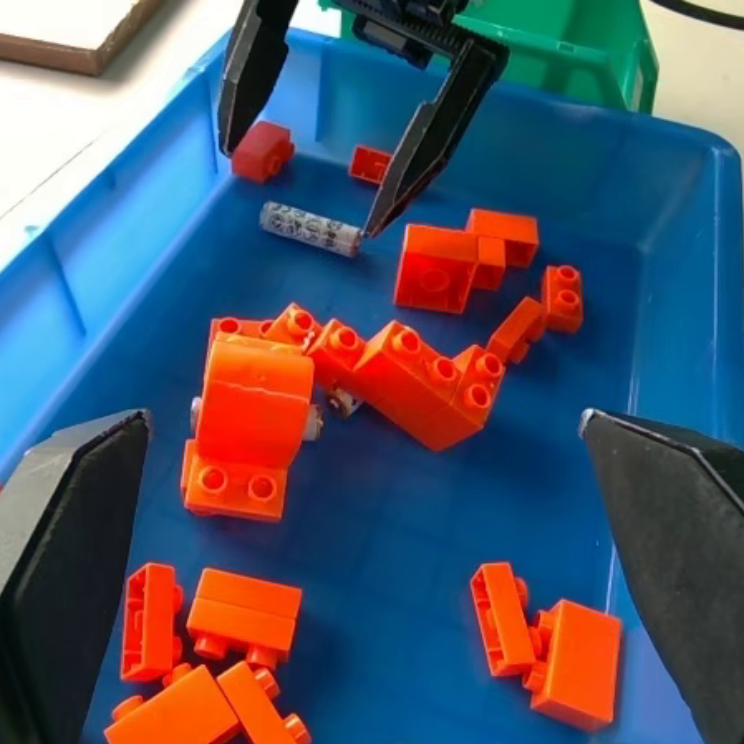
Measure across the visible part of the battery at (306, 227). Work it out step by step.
True size ≈ 4.5 cm
Edge pixels: (260, 213), (358, 243)
Size in pixels = √((358 − 260)² + (243 − 213)²) = 102 px
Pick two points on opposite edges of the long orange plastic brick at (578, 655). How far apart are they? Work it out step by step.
True size ≈ 3.1 cm
Edge pixels: (563, 721), (589, 608)
Size in pixels = √((589 − 563)² + (721 − 608)²) = 116 px
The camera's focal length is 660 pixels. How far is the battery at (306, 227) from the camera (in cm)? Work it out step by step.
Depth = focal length × true size ÷ size in pixels = 660 × 4.5 ÷ 102 = 29.1 cm
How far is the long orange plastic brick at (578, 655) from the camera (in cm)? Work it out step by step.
Depth = focal length × true size ÷ size in pixels = 660 × 3.1 ÷ 116 = 17.6 cm
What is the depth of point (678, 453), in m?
0.077
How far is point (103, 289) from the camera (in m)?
0.236
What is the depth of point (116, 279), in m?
0.243
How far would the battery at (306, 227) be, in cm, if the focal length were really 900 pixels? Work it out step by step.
Depth = focal length × true size ÷ size in pixels = 900 × 4.5 ÷ 102 = 39.7 cm
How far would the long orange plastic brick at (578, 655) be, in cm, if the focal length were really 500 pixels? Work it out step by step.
Depth = focal length × true size ÷ size in pixels = 500 × 3.1 ÷ 116 = 13.4 cm
